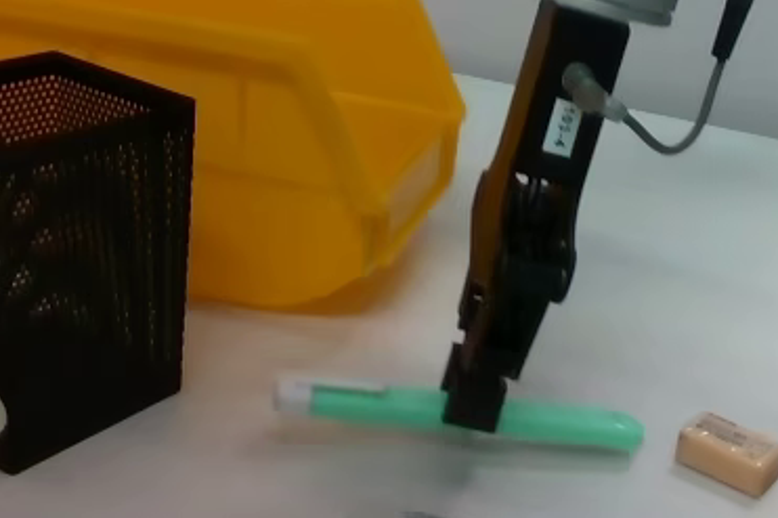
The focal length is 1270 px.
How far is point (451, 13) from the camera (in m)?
0.92
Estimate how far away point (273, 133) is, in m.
0.49
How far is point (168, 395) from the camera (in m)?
0.45
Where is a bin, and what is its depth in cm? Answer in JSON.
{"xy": [315, 74], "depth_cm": 47.6}
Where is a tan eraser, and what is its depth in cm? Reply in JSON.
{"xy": [718, 447], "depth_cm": 44.1}
